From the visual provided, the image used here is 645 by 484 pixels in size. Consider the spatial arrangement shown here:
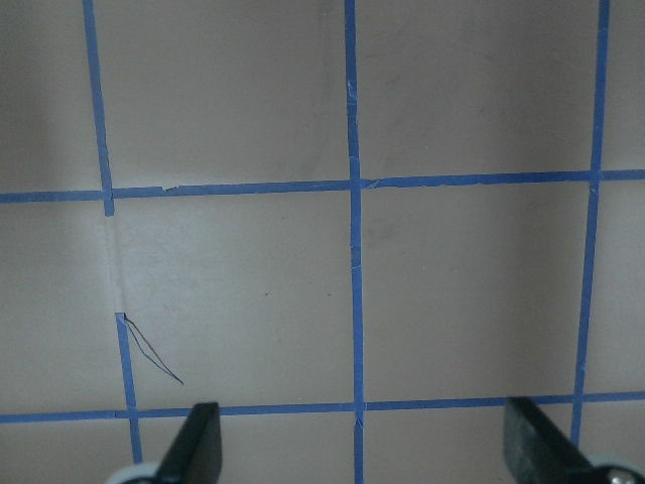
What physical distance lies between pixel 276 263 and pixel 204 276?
7.6 centimetres

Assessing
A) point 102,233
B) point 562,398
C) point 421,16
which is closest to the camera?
point 421,16

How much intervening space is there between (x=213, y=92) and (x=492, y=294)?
0.346 metres

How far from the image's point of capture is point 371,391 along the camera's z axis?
50.7 centimetres

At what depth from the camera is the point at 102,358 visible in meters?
0.498

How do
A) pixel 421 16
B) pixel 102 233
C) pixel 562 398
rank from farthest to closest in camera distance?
pixel 562 398 > pixel 102 233 > pixel 421 16

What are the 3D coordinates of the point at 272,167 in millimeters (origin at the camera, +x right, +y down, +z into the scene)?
(-51, -73, 462)

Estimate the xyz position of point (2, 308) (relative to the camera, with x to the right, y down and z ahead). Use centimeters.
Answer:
(-33.7, 6.9, 48.7)

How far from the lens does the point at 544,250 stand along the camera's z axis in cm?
47.9

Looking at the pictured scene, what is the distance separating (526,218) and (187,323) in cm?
36.4

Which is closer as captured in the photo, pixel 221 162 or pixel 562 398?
pixel 221 162

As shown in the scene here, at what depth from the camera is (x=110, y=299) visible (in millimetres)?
486

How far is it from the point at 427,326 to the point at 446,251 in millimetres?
82

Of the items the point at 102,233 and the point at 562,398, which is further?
the point at 562,398

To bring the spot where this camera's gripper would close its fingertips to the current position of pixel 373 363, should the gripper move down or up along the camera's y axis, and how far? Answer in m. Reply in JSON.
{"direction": "down", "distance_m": 0.072}

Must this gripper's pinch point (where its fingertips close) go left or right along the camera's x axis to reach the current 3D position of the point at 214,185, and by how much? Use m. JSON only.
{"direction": "left", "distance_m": 0.121}

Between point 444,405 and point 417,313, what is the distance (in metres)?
0.111

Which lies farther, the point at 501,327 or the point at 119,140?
the point at 501,327

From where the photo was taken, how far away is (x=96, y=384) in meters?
0.504

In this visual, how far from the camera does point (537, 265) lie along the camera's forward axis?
1.582 ft

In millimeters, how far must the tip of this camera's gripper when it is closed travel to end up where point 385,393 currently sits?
368

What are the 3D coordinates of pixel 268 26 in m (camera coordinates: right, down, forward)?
(-0.052, -0.201, 0.438)

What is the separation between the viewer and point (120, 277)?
482 millimetres

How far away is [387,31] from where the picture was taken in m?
0.439

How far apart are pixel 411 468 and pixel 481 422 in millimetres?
93

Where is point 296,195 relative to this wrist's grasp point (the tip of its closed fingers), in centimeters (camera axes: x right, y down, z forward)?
(-3.9, -10.4, 30.7)

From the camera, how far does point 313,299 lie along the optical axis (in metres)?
0.488
